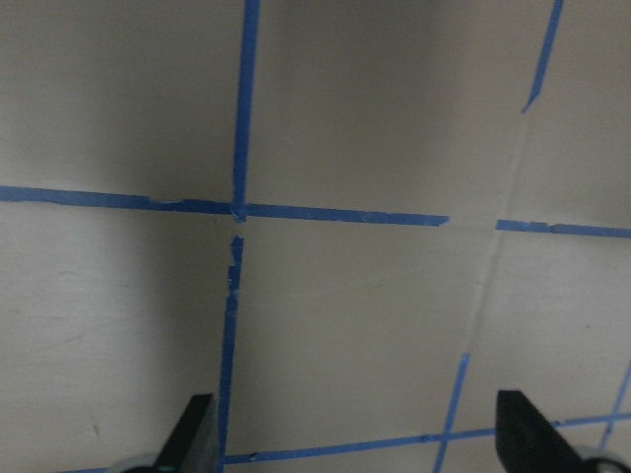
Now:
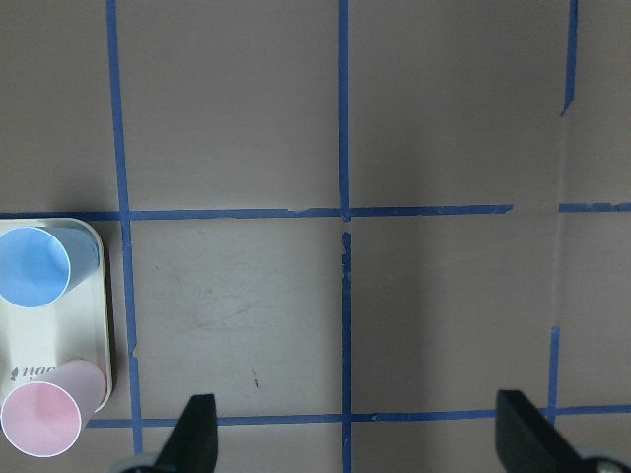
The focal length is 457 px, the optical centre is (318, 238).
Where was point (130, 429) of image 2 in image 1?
out of view
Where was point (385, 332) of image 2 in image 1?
[277, 361]
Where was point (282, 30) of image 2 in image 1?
out of view
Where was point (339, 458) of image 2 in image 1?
out of view
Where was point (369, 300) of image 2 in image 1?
[261, 323]
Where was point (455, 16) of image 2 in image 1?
out of view
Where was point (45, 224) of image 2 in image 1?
out of view
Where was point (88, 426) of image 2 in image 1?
out of view
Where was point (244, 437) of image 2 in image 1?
out of view
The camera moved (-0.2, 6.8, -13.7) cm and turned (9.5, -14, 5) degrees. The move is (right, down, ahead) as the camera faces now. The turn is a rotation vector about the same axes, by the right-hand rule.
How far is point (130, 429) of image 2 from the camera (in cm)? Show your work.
Match in image 1: out of view, so can't triangulate
Depth: about 52.4 cm
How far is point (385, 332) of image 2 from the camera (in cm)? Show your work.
Match in image 1: (277, 361)
Lens distortion: small
Without the rotation = (277, 361) rotated by (-9.5, 14, -5) degrees = (406, 447)
Parallax in y = 447 - 332 = 115 px
Pixels from centre = 447 - 238 = 209 px
Depth = (focal length * move down - pixels from centre * move ahead) / parallax = (457 * 6.8 - 209 * (-13.7)) / 115 = (3107.6 - (-2863.3)) / 115 = 5970.9 / 115 = 51.9 cm
